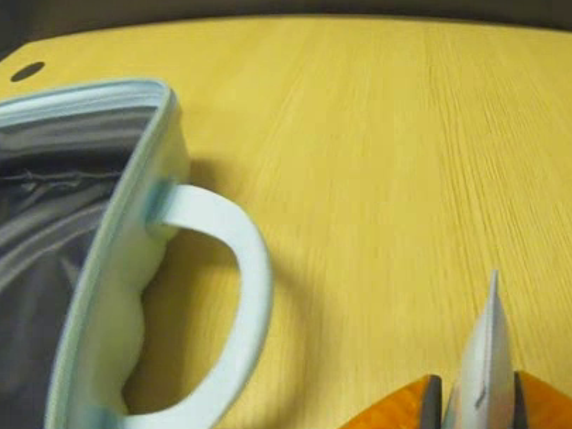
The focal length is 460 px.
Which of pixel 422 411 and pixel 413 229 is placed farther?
pixel 413 229

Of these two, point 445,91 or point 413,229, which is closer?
point 413,229

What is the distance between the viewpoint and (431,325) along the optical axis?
20.6cm

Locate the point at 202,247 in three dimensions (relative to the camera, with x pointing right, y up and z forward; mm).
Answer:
(-50, -21, 263)

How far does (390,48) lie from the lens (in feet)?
1.514

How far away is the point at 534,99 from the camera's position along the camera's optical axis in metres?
0.352

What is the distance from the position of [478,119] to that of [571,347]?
0.233m

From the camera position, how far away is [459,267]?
0.229 metres

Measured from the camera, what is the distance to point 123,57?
1.778 feet

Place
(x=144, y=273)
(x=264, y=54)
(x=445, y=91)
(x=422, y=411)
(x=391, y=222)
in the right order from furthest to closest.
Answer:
(x=264, y=54)
(x=445, y=91)
(x=391, y=222)
(x=144, y=273)
(x=422, y=411)

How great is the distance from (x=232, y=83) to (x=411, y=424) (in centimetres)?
39.9

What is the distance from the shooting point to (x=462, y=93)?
0.373 m

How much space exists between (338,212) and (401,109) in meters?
0.144

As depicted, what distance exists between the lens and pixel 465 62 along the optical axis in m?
0.421

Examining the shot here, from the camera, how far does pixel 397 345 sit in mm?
202

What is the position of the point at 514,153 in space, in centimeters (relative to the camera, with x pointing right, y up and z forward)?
(16.5, 5.2, 29.7)

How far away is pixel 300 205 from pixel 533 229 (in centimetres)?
14.6

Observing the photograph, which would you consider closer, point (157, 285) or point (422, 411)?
point (422, 411)

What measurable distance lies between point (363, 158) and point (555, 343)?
0.192 metres

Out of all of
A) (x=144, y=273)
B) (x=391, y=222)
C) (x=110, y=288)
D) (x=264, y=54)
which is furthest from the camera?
(x=264, y=54)

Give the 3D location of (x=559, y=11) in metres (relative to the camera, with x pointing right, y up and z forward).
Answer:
(0.330, 0.310, 0.454)

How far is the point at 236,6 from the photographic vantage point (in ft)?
1.845

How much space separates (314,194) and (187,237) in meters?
0.088
